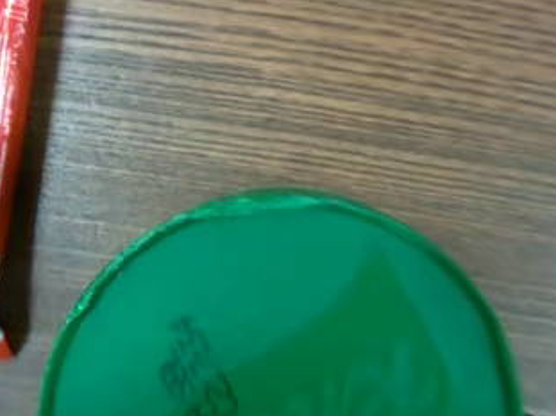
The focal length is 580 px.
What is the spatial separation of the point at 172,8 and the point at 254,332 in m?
0.112

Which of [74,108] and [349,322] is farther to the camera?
[74,108]

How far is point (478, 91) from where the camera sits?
15.8cm

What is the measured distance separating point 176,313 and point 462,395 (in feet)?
0.128

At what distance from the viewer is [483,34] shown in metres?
0.158

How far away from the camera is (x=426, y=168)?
0.159 meters

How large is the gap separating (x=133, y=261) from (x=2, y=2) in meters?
0.107

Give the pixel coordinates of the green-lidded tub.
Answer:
(281, 357)

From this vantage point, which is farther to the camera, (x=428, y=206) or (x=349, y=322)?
(x=428, y=206)

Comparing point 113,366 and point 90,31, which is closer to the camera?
point 113,366

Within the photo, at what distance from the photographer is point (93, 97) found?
0.523 ft

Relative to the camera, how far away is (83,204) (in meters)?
0.160

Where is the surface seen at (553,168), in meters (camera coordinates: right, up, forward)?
(0.076, 0.011, 0.158)

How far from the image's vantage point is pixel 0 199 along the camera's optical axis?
151mm

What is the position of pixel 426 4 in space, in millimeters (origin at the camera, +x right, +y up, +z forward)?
(40, 55, 158)

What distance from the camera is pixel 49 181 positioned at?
160mm

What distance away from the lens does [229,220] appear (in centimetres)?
7.6

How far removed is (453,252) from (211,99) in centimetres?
7.8
